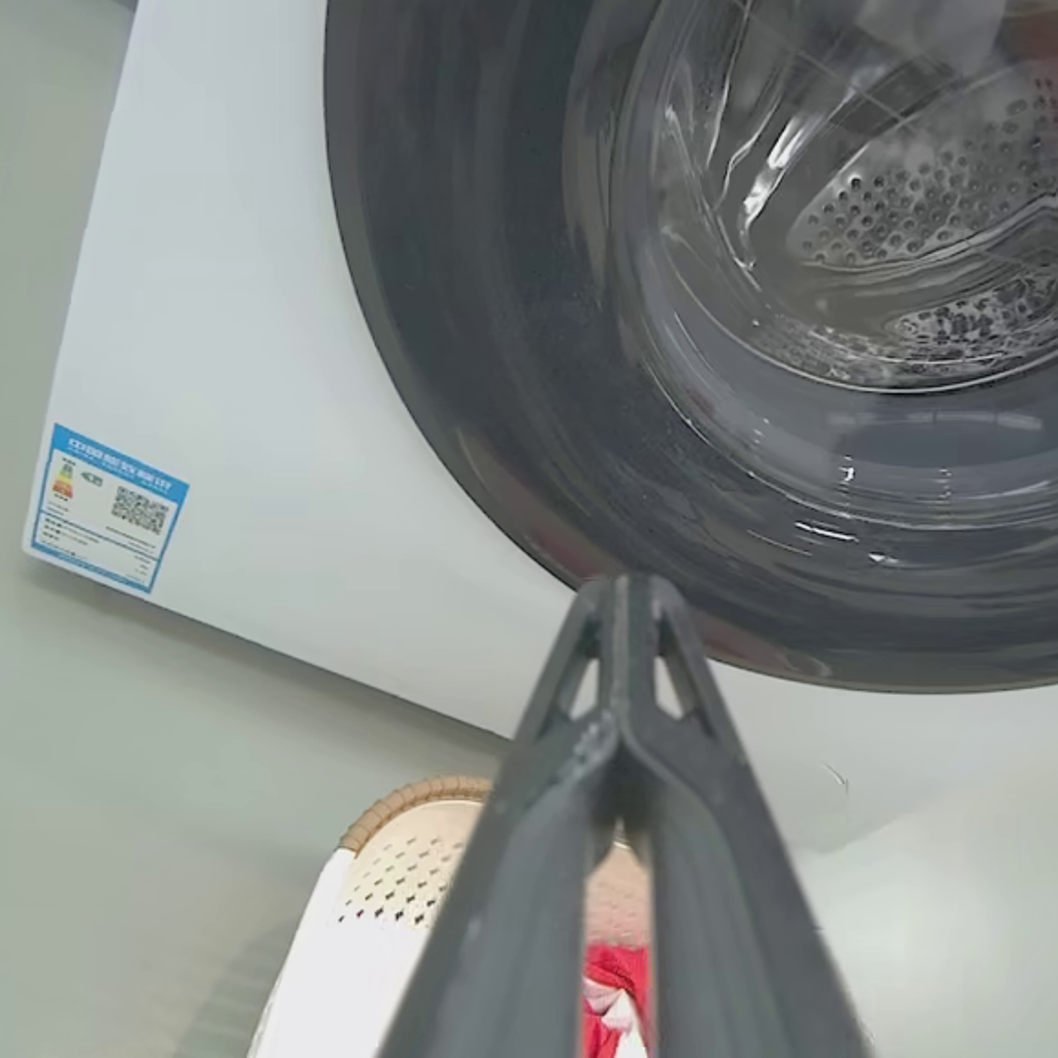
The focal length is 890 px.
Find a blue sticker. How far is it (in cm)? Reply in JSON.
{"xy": [112, 501], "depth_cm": 49.9}
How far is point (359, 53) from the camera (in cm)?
29.5
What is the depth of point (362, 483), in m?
0.467
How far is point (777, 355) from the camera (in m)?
0.422
